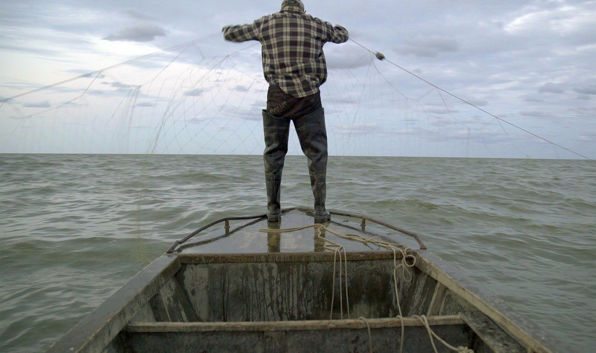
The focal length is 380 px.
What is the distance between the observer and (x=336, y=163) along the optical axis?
30.2 m

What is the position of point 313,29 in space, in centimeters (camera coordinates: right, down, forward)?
(14, -133, 343)

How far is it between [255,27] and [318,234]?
2.01 meters

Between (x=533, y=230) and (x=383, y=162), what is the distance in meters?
27.2

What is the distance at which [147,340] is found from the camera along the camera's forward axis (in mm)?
1913

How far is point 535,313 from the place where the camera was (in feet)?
14.7

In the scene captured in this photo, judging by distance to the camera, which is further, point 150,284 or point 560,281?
point 560,281

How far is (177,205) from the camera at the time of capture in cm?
1050

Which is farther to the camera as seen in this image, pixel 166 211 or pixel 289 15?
pixel 166 211

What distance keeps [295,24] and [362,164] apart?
26979mm

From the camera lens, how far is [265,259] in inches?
113

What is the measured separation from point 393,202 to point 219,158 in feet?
100

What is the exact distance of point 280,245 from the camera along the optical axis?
320 cm

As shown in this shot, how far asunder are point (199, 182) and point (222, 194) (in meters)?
4.12

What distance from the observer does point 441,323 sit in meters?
1.93

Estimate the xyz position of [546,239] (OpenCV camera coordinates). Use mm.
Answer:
(5090, 1297, 7773)

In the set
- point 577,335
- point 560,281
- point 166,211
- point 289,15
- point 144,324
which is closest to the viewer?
point 144,324

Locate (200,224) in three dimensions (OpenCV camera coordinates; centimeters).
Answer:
(-207, 103, 806)

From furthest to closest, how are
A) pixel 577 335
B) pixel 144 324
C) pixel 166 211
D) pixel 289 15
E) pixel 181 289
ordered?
pixel 166 211 → pixel 577 335 → pixel 289 15 → pixel 181 289 → pixel 144 324

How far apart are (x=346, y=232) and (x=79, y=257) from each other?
4784mm

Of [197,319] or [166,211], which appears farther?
[166,211]

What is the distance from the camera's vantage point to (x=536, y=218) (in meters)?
9.88

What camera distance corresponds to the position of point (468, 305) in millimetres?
2229
